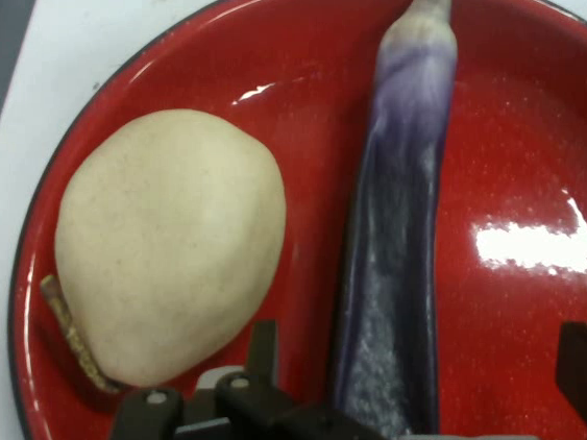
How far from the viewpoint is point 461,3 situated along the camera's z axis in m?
0.243

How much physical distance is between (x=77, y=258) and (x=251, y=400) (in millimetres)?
98

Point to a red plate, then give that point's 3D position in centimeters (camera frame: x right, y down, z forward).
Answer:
(529, 163), at (9.4, -2.3, 25.1)

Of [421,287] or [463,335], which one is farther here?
[463,335]

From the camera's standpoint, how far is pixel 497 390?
8.85 inches

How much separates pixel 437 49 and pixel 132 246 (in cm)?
12.5

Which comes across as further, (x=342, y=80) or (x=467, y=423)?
(x=342, y=80)

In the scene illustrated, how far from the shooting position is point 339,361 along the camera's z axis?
0.198 metres

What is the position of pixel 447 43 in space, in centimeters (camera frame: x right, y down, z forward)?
(5.5, -6.3, 22.6)

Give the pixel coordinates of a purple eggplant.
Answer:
[404, 237]

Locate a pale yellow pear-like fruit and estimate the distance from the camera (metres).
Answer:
[168, 247], 0.191 metres

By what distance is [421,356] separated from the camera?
0.651 ft

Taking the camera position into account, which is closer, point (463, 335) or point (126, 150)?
point (126, 150)

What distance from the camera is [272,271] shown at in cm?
22.2

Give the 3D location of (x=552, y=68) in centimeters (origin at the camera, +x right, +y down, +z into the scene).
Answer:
(10.1, -5.9, 24.6)

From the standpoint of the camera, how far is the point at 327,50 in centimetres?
26.7

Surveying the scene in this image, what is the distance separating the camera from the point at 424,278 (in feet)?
0.676

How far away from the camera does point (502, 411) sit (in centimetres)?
22.2

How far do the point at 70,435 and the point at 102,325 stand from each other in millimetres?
42

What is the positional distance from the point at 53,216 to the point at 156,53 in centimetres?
7.2
